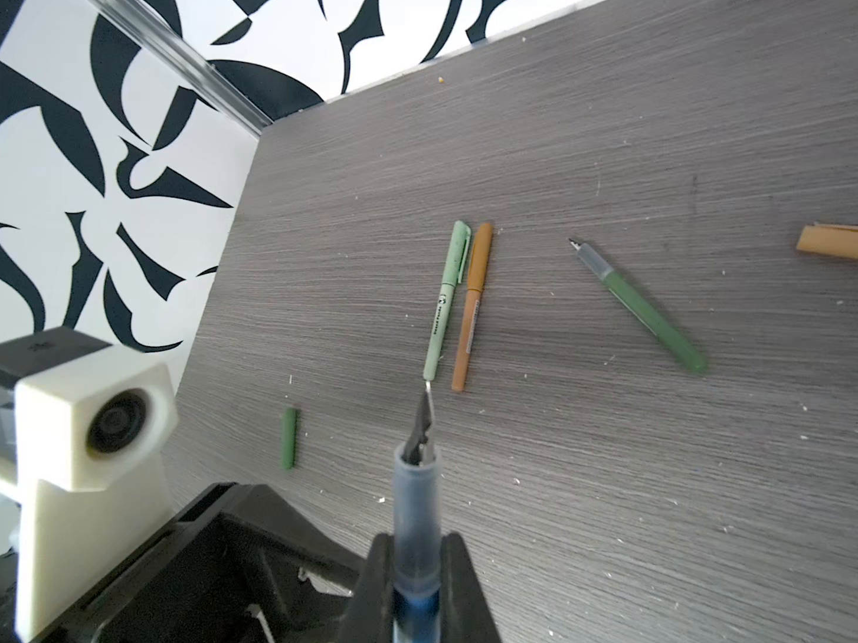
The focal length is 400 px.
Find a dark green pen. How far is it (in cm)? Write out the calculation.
Location: (676, 343)
Opposite edges: (572, 239), (704, 371)
Span in pixels = sqrt((704 - 572)**2 + (371 - 239)**2) = 187 px
True span ~ 12.1 cm
Depth = focal length * true span / span in pixels = 400 * 12.1 / 187 = 25.9 cm
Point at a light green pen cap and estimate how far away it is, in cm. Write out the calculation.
Location: (460, 238)
Opposite edges: (451, 285), (464, 223)
Span in pixels = sqrt((464 - 451)**2 + (285 - 223)**2) = 63 px
True span ~ 5.6 cm
Depth = focal length * true span / span in pixels = 400 * 5.6 / 63 = 35.6 cm
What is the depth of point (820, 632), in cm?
18.6
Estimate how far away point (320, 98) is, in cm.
63.0
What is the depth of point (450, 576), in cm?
7.7
